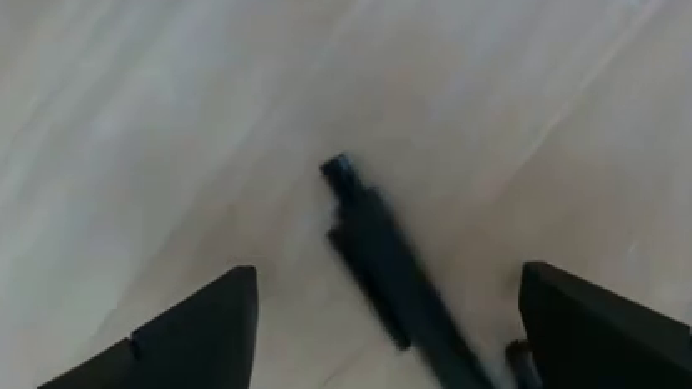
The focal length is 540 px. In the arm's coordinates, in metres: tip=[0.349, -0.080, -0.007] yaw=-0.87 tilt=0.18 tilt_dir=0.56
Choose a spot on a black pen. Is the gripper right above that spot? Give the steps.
Black pen: at (423, 314)
Going straight down, the gripper lands at: (385, 283)
Offset right in the image ≈ 0.008 m
Offset up in the image ≈ -0.005 m
Image right, in the arm's axes = (cos(yaw), sin(yaw)) = (cos(-0.87), sin(-0.87)) = (0.645, -0.764)
Image up, in the arm's axes = (-sin(yaw), cos(yaw)) = (0.764, 0.645)
Move = offset right × image right + offset up × image up = 0.008 × (0.645, -0.764) + (-0.005) × (0.764, 0.645) = (0.001, -0.009) m
Target = tip + move = (0.349, -0.080) + (0.001, -0.009) = (0.350, -0.089) m
Distance to move = √(0.001² + (-0.009)²) = 0.009 m
Lined up (within 0.02 m)? 0.009 < 0.02, so yes
